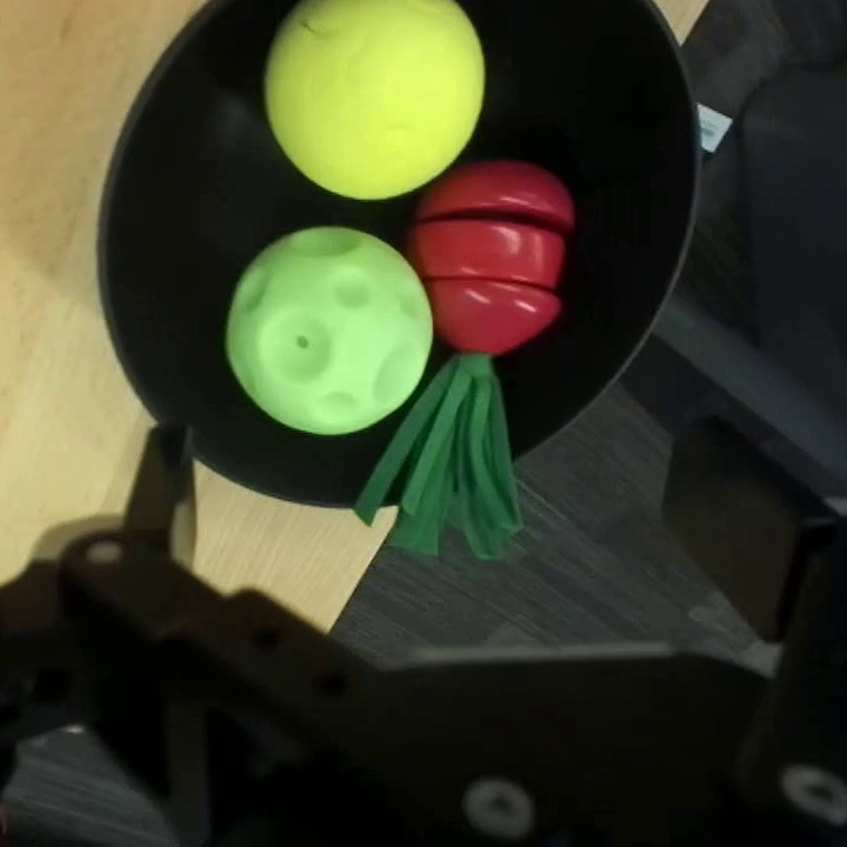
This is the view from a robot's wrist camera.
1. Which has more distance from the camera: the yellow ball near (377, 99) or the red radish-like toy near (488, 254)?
Farther: the red radish-like toy
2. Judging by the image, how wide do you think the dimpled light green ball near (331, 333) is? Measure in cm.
Just about 6.0 cm.
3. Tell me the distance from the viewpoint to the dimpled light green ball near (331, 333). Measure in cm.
About 24.2 cm from the camera.
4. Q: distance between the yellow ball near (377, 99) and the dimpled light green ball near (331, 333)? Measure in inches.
About 2.5 in.
